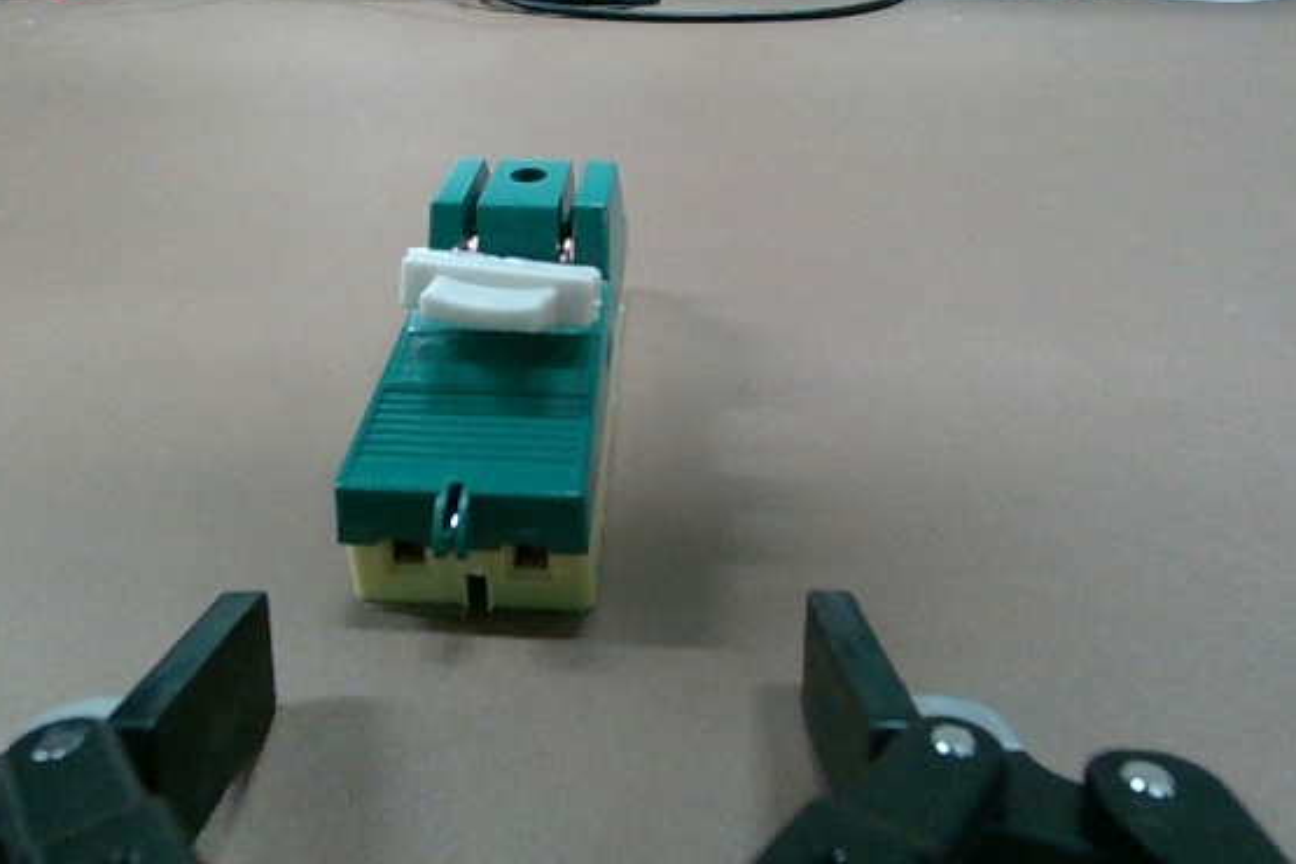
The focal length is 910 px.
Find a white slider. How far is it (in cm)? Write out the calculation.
Location: (470, 290)
Opposite edges: (402, 283), (598, 303)
Apparent size = sqrt((598 - 402)^2 + (303 - 283)^2) = 197 px
Physical size ≈ 3.8 cm
Depth = focal length * physical size / apparent size = 910 * 3.8 / 197 = 17.6 cm
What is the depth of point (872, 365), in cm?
23.3
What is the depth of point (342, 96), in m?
0.42
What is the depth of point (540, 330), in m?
0.17
